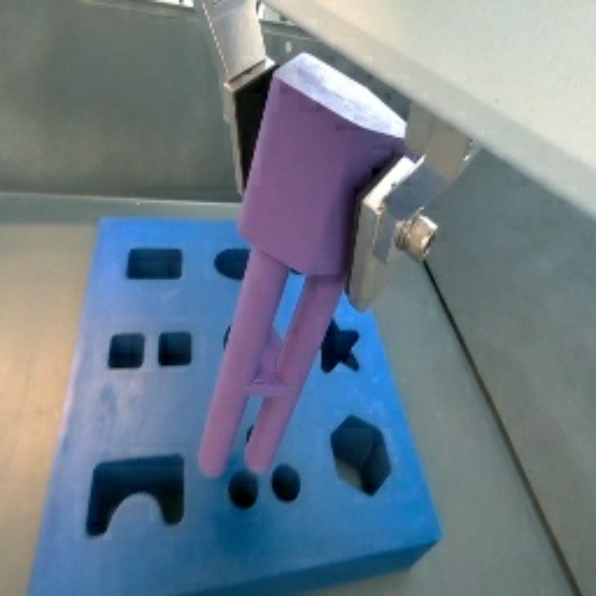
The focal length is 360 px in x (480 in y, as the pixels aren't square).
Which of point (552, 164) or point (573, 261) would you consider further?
point (573, 261)

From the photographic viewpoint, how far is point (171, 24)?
351 mm

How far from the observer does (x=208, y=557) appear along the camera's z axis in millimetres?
195

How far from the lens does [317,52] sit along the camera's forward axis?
0.393m

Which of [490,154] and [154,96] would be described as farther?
[490,154]

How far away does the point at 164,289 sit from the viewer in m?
0.287

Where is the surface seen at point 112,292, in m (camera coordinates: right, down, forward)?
(-0.136, -0.003, 0.277)

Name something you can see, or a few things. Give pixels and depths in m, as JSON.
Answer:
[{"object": "blue board", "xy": [222, 541], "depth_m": 0.201}]

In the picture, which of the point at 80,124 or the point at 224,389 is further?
the point at 80,124

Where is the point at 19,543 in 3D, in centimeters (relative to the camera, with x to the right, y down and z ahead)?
(-16.9, 11.5, 22.4)

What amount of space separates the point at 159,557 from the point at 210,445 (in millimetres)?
61

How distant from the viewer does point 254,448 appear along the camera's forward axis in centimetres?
18.7

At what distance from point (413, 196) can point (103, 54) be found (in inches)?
14.29

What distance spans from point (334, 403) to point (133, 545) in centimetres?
14.1

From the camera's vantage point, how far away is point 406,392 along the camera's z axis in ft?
1.123

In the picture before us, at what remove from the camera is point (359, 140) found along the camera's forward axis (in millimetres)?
109

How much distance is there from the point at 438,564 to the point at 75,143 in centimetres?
44.0

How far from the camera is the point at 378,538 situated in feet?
0.713
